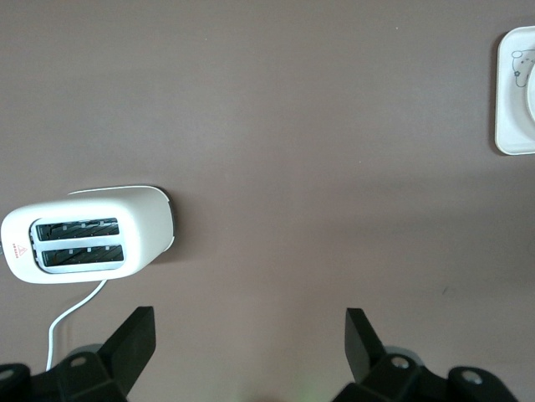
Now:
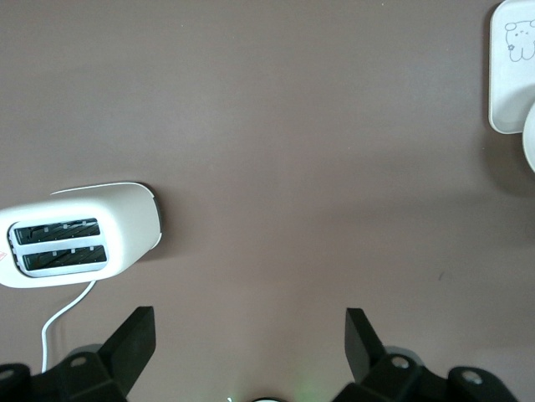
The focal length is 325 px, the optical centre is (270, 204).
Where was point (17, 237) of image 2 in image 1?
[38, 233]
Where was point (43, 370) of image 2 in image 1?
[46, 370]
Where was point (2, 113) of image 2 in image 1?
[28, 114]
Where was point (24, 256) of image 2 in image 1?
[43, 252]
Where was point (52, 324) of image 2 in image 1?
[60, 322]
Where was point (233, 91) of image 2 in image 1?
[251, 103]
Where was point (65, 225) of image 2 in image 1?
[83, 224]
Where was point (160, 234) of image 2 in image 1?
[173, 238]
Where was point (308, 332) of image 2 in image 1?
[312, 341]
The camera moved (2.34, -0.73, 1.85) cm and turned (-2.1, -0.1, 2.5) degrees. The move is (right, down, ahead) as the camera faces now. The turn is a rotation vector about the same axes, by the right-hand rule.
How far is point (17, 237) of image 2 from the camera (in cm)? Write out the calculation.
Same point in image 1: (38, 233)
Lens distortion: small
Without the rotation = (38, 233) rotated by (2.1, 0.1, -2.5) degrees = (41, 231)
Parallax in x = 41 − 17 = 24 px
Pixels from centre = 41 − 270 = -229 px
Depth = (focal length × move right − pixels from centre × move ahead) ÷ parallax = (325 × 2.34 − (-229) × 1.85) ÷ 24 = (760.5 − (-423.65)) ÷ 24 = 1184.15 ÷ 24 = 49.3 cm
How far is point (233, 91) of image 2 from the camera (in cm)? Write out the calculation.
Same point in image 1: (251, 103)
Lens distortion: small
Without the rotation = (251, 103) rotated by (2.1, 0.1, -2.5) degrees = (247, 91)
Parallax in x = 247 − 233 = 14 px
Pixels from centre = 247 − 270 = -23 px
Depth = (focal length × move right − pixels from centre × move ahead) ÷ parallax = (325 × 2.34 − (-23) × 1.85) ÷ 14 = (760.5 − (-42.55)) ÷ 14 = 803.05 ÷ 14 = 57.4 cm
